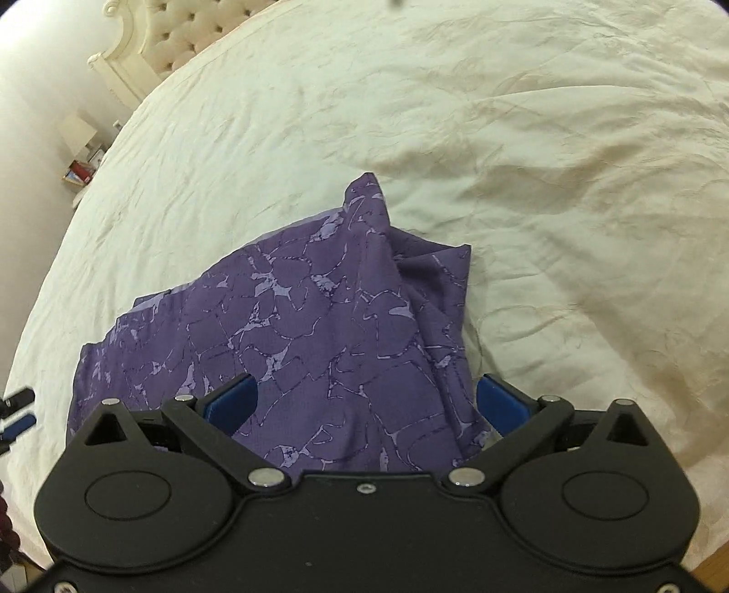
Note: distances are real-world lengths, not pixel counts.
Q1. How much is the distance from the spot at (459, 156) to the spot at (336, 184)? No need to be exact.
A1. 134 millimeters

Q2. Need the camera-distance difference: the spot at (120, 258) minus the spot at (459, 156). No need to be exact.
A2. 206 millimeters

Q3. The spot at (235, 46) vs the spot at (356, 66): is the first one nearer the camera?
A3. No

Q4. If I drew a straight line from the spot at (95, 241) to the spot at (120, 258), how long would it be? No need to be exact.
A4. 211 millimeters

Q5. distance camera the spot at (532, 356)
No need to be exact.
A5. 181 millimeters

Q6. Estimate how far from the lens the spot at (95, 241) is. No need to be exact.
A6. 562 millimeters

Q7. Estimate depth: the spot at (336, 184). No need to be exact.
A7. 338 millimeters

